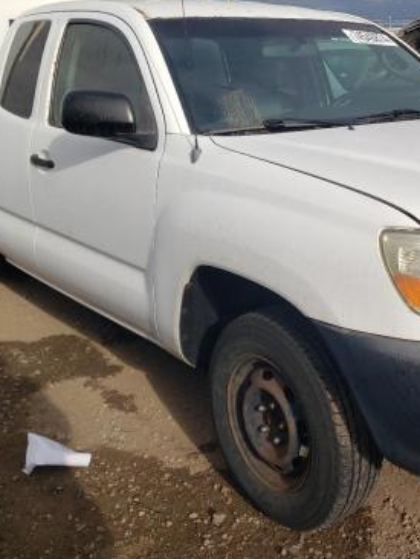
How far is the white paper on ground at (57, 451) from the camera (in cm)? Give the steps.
Edges: (25, 452), (91, 460)
True size ≈ 28.5 cm
Apparent size = √((91 - 25)² + (460 - 452)²) = 66 px
Focal length ≈ 750 px
Distance = focal length · true size / apparent size = 750 · 28.5 / 66 = 323.9 cm
